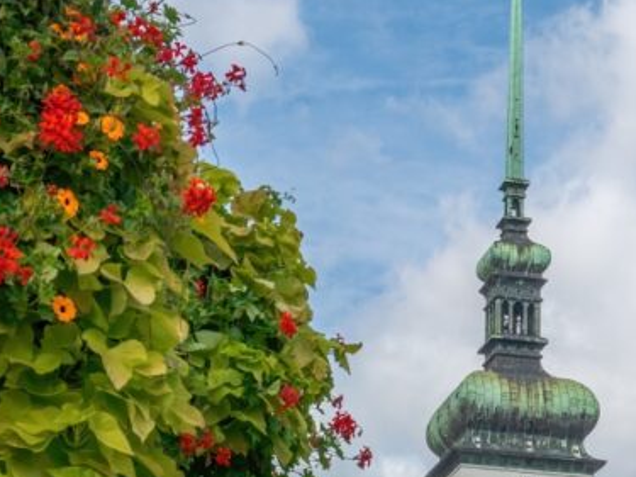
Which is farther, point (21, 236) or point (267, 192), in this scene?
point (267, 192)

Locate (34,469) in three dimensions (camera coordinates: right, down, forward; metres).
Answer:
(-1.25, 1.02, 10.99)

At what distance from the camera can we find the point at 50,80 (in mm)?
12110

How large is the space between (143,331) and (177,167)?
132 centimetres

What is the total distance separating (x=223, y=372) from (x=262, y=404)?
0.85 ft

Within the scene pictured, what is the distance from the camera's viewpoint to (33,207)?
11358mm

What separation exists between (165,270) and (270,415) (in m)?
1.39

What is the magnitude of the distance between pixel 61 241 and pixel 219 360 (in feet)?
5.48

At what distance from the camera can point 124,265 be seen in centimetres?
1152

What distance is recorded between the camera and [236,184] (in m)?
13.8

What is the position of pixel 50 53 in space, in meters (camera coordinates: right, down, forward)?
(-1.29, -0.89, 12.12)

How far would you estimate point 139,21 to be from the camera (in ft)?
42.2

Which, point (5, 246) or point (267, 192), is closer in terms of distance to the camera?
point (5, 246)

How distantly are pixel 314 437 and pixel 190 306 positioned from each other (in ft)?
3.69

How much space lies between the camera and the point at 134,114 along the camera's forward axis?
481 inches

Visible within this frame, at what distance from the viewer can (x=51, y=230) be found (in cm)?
1138

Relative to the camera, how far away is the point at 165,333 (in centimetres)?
1149

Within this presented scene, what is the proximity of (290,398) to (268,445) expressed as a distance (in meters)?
0.27

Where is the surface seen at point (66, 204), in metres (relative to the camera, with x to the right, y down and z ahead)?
(-1.15, -0.15, 11.49)

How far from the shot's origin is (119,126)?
468 inches
